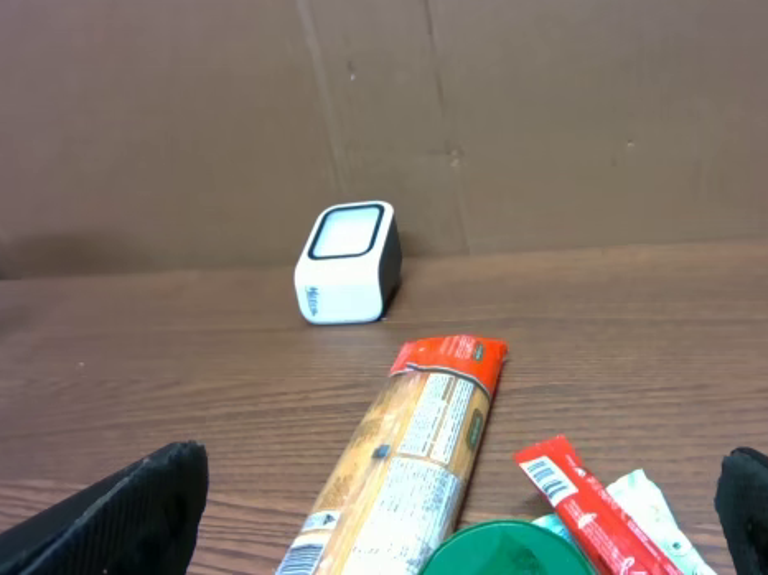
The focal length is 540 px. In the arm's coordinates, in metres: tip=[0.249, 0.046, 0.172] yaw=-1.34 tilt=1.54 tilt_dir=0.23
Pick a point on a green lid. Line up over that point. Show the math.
Green lid: at (505, 547)
Going straight down, the gripper lands: below the image
Error right in the image ~ -0.001 m
Error up in the image ~ 0.059 m
Image right, in the arm's axes = (cos(yaw), sin(yaw)) = (cos(-1.34), sin(-1.34)) = (0.229, -0.973)
Image up, in the arm's axes = (-sin(yaw), cos(yaw)) = (0.973, 0.229)
Move = error right * image right + error up * image up = -0.001 * (0.229, -0.973) + 0.059 * (0.973, 0.229) = (0.057, 0.014) m
Goal = tip + move = (0.249, 0.046) + (0.057, 0.014) = (0.306, 0.060) m
Distance to move = sqrt(0.057**2 + 0.014**2) = 0.059 m
Already lined up (within 0.02 m)? 0.059 >= 0.02, so no
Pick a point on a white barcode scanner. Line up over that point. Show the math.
White barcode scanner: at (346, 271)
Going straight down, the gripper lands: below the image
Error right in the image ~ -0.137 m
Error up in the image ~ 0.396 m
Image right, in the arm's axes = (cos(yaw), sin(yaw)) = (cos(-1.34), sin(-1.34)) = (0.229, -0.973)
Image up, in the arm's axes = (-sin(yaw), cos(yaw)) = (0.973, 0.229)
Move = error right * image right + error up * image up = -0.137 * (0.229, -0.973) + 0.396 * (0.973, 0.229) = (0.354, 0.224) m
Goal = tip + move = (0.249, 0.046) + (0.354, 0.224) = (0.603, 0.270) m
Distance to move = sqrt(0.354**2 + 0.224**2) = 0.419 m
Already lined up (within 0.02 m)? 0.419 >= 0.02, so no
